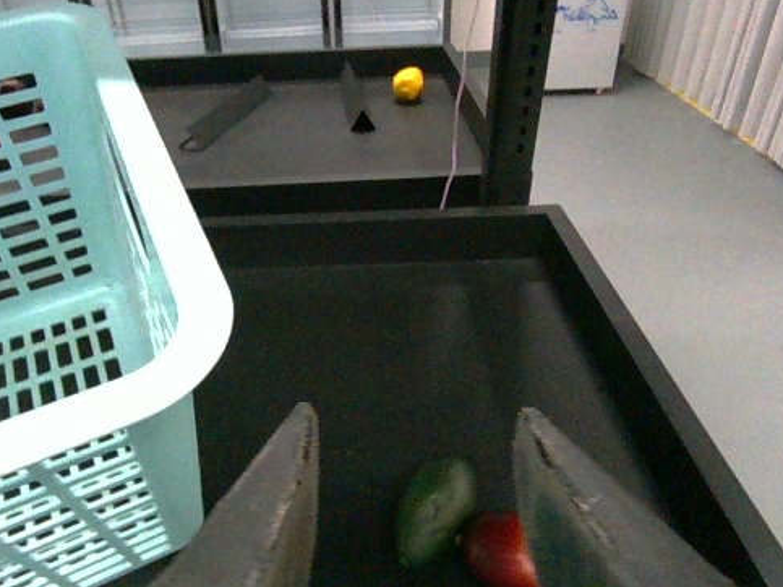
Question: Is the separation between the dark green fruit at 436,508 and the tool tip below 25 cm?
Answer: no

Question: How far forward along the approach axis does the teal basket at 85,341 sit relative to the gripper's fingertips? Reply in plain English.
Answer: Close to 27.7 cm.

Question: How far across, left or right, is the teal basket at 85,341 from the jaws? Reply in plain English.
Answer: I'd say 19.3 cm to the left.

